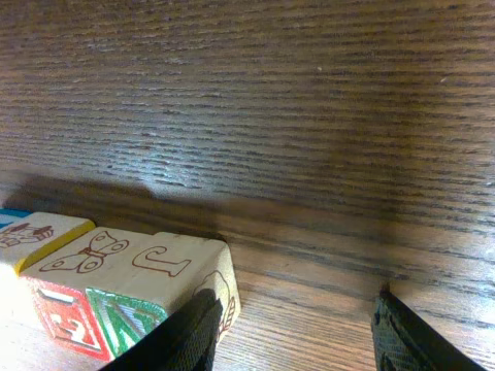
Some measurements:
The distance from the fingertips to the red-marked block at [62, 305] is 7cm.
